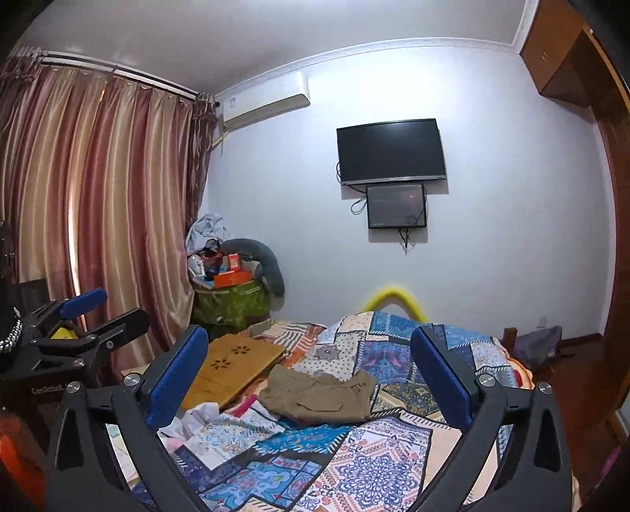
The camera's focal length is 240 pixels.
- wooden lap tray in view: Yes
